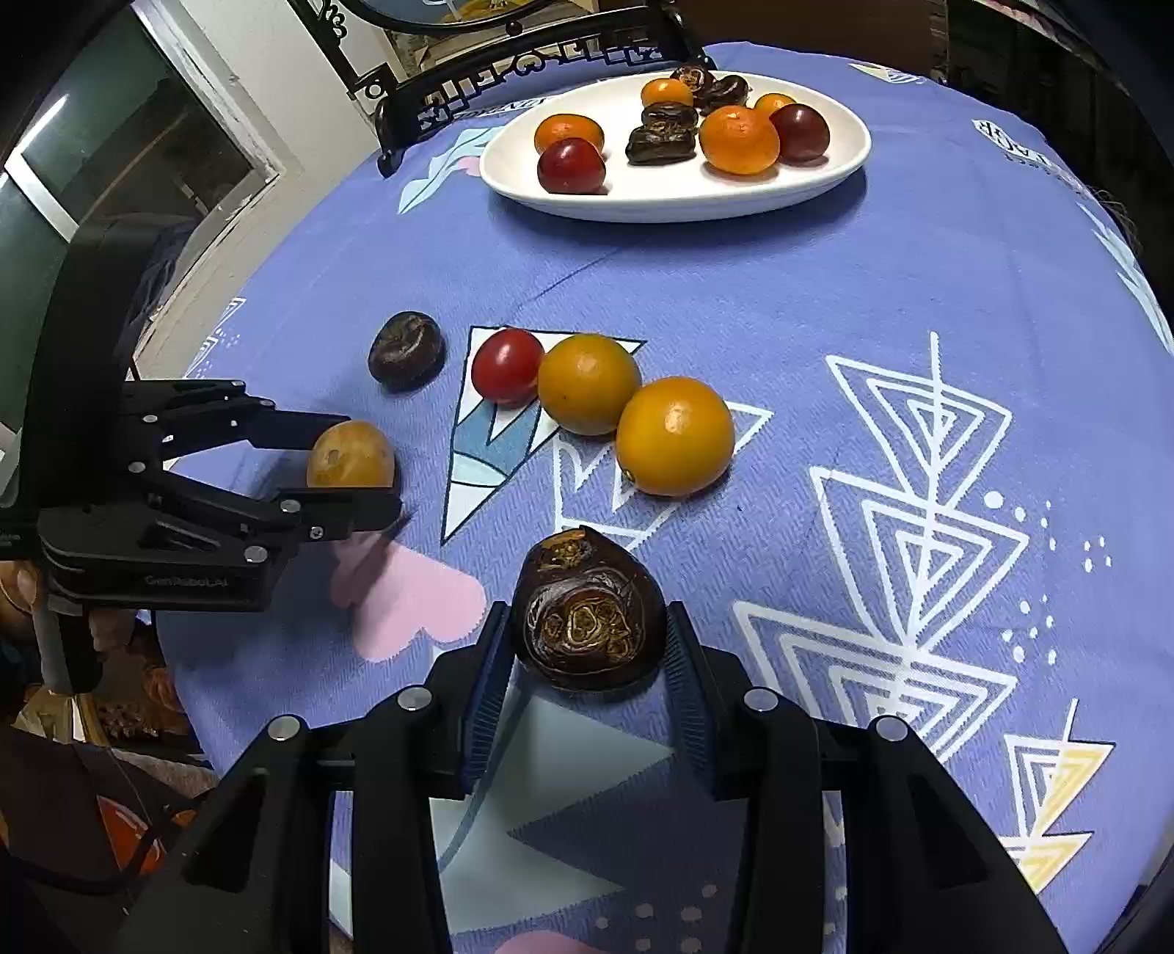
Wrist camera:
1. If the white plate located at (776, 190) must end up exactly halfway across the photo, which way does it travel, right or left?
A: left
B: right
A
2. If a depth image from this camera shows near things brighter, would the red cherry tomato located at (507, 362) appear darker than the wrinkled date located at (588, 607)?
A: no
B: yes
B
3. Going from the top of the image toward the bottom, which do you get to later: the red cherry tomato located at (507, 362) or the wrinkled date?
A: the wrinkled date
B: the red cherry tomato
A
